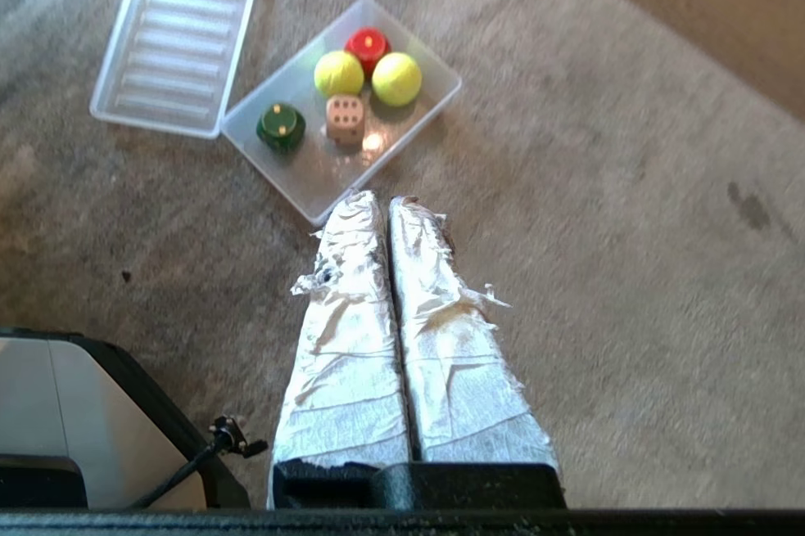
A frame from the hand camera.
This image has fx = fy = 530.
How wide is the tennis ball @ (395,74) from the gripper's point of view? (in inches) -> 2.5 in
